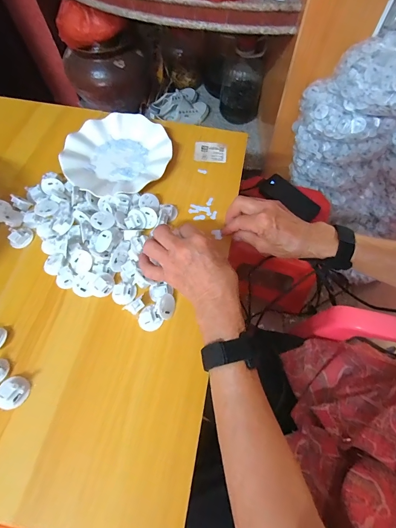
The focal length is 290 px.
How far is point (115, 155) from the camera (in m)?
0.498
